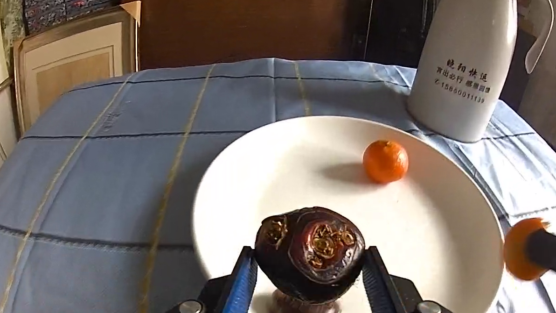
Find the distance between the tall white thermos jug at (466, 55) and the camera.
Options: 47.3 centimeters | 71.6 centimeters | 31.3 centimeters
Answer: 31.3 centimeters
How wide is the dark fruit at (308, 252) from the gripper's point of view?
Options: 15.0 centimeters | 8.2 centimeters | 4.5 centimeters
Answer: 4.5 centimeters
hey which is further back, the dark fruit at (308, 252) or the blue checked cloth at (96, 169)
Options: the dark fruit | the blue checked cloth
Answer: the blue checked cloth
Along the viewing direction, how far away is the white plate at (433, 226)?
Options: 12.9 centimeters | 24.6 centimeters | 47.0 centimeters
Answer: 24.6 centimeters
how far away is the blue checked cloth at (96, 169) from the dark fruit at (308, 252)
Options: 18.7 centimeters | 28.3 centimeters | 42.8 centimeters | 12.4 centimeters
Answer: 28.3 centimeters
